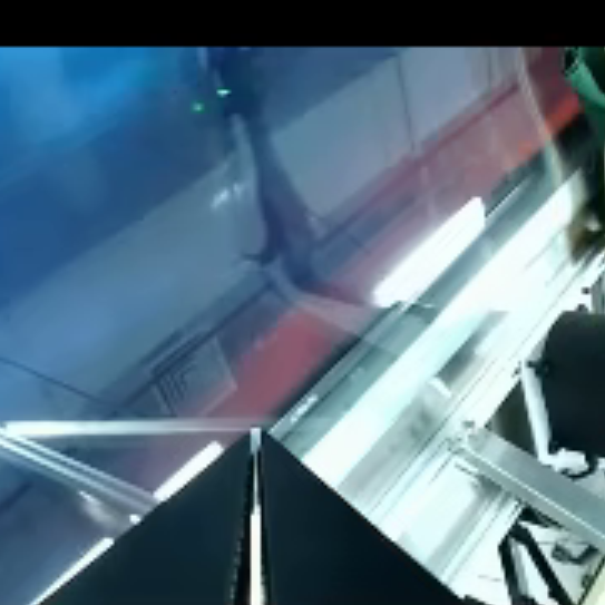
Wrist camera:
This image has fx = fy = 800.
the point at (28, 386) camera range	389 millimeters
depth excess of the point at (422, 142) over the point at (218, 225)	150 millimeters
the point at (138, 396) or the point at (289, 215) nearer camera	The point at (138, 396)
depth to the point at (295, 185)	520 millimeters
